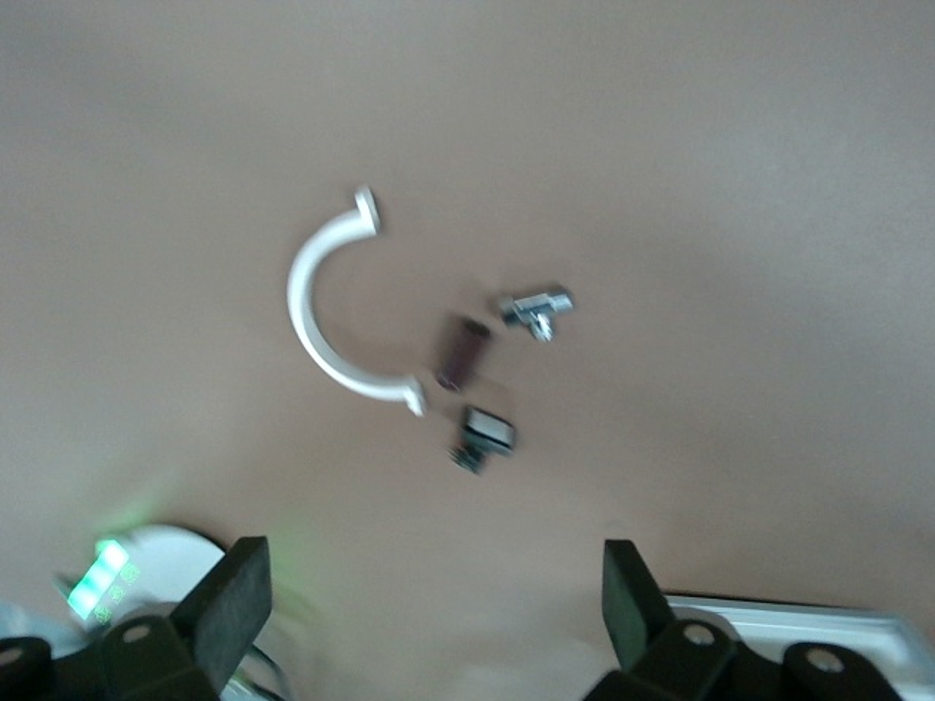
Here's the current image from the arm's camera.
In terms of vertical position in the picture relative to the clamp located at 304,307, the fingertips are further down.
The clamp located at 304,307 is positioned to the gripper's left.
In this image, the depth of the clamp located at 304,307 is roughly 19.4 inches.
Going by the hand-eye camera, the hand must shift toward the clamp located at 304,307 up.
